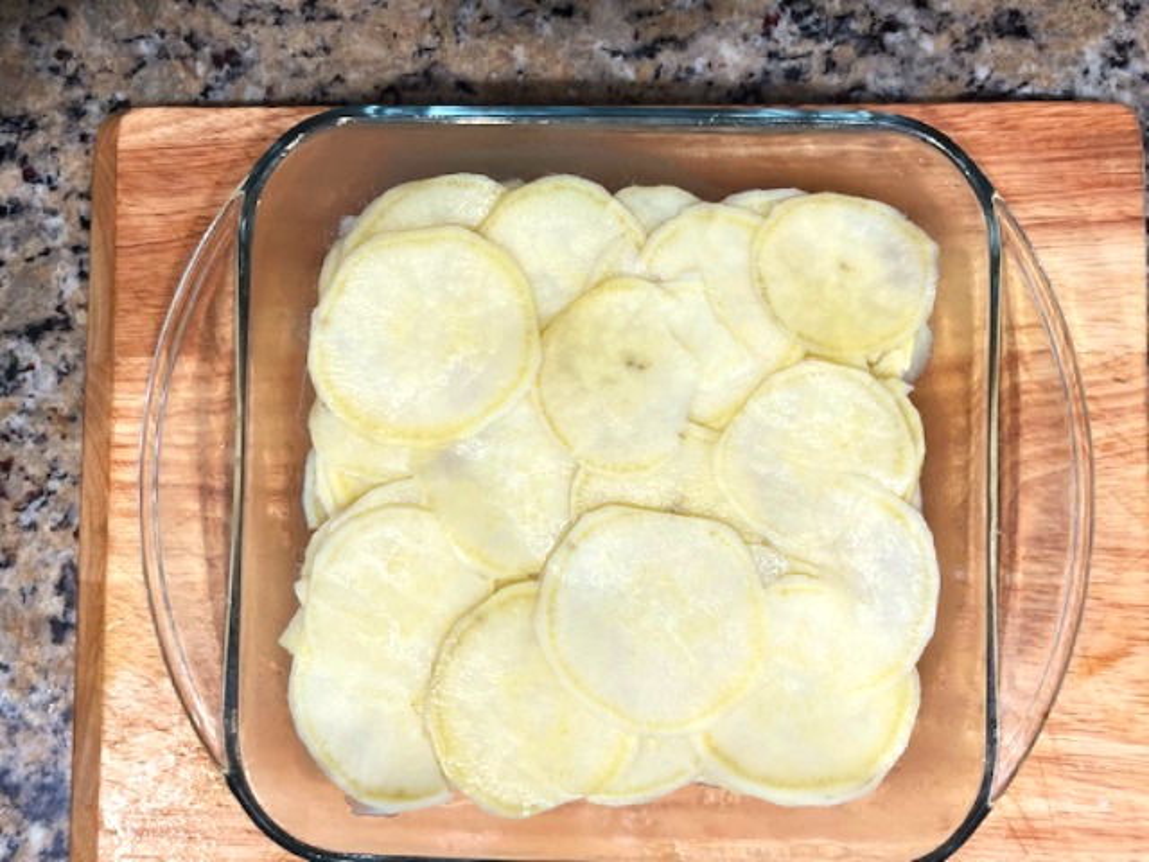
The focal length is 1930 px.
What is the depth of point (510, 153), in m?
0.555
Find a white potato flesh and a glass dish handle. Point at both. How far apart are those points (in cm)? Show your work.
White potato flesh: pixel (516, 715), depth ≈ 53.1 cm
Glass dish handle: pixel (1034, 500), depth ≈ 55.5 cm
Offset across the image ≈ 15.9 cm
Depth offset = 55.5 - 53.1 = 2.4 cm
Straight-line distance = √(offset across the image² + depth offset²) = √(15.9² + 2.4²) = 16.1 cm
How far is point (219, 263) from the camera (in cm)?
56.5
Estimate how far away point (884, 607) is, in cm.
52.8
